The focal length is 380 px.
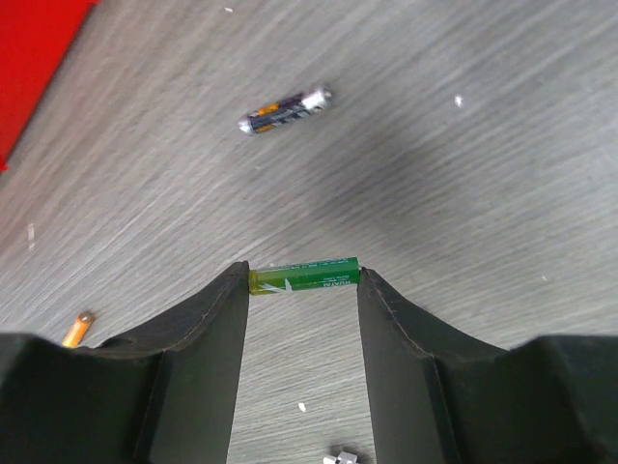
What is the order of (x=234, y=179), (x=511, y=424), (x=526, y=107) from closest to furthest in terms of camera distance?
(x=511, y=424) → (x=526, y=107) → (x=234, y=179)

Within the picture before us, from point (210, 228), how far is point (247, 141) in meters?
0.053

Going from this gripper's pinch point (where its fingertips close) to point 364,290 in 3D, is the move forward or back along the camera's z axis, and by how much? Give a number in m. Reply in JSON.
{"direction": "back", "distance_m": 0.018}

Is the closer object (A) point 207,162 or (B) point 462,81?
(B) point 462,81

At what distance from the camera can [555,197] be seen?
5.17 inches

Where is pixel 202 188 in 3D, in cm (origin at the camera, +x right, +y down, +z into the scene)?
(-5.7, -2.2, 19.9)

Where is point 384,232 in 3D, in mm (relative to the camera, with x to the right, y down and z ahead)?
(32, 0, 162)

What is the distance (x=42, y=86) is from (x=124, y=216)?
0.291ft

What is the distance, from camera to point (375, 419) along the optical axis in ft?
0.362

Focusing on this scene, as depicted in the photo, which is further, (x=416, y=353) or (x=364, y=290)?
(x=364, y=290)

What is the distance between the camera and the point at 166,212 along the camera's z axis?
8.45 inches

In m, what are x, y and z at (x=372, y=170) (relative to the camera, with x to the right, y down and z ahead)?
(0.026, -0.025, 0.157)

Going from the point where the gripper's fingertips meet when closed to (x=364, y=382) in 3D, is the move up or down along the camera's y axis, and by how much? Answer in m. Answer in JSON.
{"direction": "down", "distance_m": 0.057}

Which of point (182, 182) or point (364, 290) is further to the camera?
point (182, 182)

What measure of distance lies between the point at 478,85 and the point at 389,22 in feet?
0.132

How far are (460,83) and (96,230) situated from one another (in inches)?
9.07

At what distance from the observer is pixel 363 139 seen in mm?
155

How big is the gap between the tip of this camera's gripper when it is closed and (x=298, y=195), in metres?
0.043

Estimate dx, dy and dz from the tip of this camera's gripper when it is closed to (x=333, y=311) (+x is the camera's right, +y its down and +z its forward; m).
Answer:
(0.014, 0.021, 0.034)

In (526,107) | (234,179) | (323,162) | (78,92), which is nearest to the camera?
(526,107)

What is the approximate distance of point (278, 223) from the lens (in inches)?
7.24

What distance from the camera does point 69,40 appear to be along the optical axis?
203 millimetres

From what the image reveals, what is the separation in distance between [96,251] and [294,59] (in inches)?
7.38

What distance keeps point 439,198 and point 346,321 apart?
7.4 cm

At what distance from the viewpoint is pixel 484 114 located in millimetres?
134

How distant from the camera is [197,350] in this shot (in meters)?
0.080

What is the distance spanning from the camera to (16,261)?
0.989 feet
